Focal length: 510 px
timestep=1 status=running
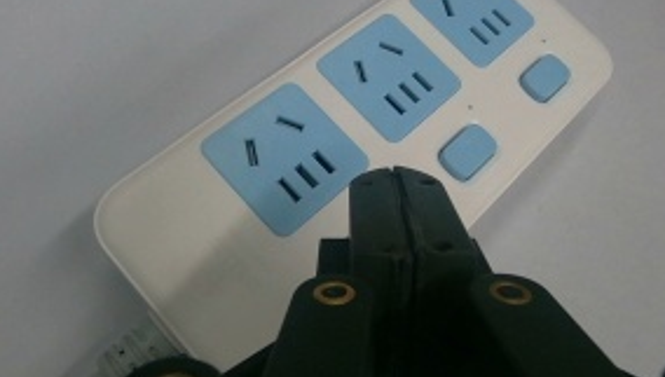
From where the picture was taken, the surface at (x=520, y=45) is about 17 cm away.
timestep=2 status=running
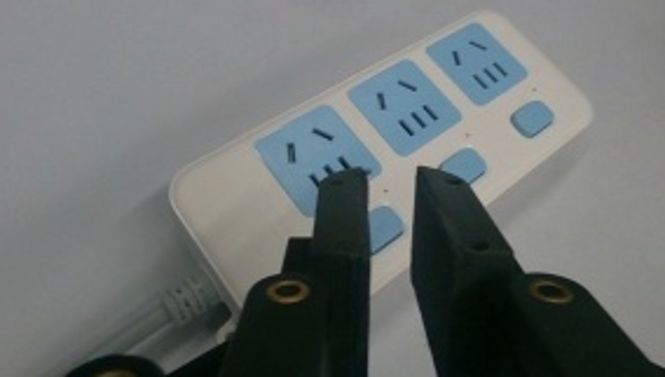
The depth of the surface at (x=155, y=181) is 20 cm.
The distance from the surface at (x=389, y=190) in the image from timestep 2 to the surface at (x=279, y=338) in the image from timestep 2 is 12 cm.
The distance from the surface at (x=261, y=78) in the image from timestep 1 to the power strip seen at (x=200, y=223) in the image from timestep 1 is 7 cm.
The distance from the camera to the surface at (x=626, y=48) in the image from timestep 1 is 22 cm.
